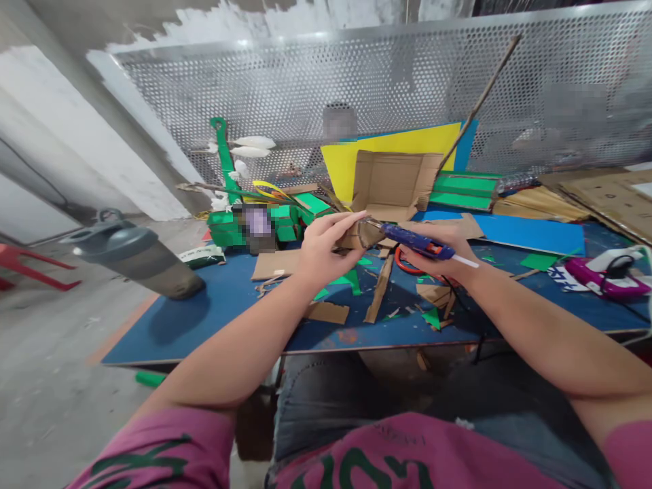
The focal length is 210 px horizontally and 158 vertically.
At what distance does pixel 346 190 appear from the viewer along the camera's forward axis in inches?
25.50

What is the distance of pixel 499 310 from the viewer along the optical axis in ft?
0.86

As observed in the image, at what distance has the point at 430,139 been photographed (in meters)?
0.56

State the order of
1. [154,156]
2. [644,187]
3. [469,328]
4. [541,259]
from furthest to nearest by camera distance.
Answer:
[154,156] → [644,187] → [541,259] → [469,328]

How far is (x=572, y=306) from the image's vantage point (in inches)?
12.37

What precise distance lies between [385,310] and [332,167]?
0.54m

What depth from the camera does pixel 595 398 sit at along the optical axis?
0.20m

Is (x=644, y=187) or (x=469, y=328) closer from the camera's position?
(x=469, y=328)

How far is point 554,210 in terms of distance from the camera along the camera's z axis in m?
0.50

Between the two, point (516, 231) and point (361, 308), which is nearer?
point (361, 308)

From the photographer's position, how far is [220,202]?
56.9 cm

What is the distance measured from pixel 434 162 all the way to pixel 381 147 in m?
0.16

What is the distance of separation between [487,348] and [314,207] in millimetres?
613

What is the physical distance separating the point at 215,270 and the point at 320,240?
0.37 metres

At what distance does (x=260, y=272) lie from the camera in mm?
500

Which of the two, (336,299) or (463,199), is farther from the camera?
(463,199)

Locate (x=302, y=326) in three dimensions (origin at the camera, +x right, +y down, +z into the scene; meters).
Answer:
(-0.036, 0.185, 0.367)

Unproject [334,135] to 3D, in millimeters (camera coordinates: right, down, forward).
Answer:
(58, -797, 1183)

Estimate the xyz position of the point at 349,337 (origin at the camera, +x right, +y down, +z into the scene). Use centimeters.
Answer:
(4.1, 19.8, 33.6)

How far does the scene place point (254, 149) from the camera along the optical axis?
1.852 ft

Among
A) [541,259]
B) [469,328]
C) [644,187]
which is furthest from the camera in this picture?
[644,187]

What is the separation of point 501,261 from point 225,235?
63.5 centimetres

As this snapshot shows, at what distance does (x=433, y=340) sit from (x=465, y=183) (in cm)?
51.0
